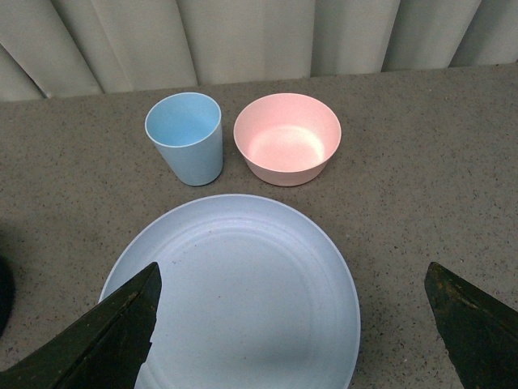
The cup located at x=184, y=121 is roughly 7.0 cm across.
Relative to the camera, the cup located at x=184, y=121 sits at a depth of 35.5 cm.
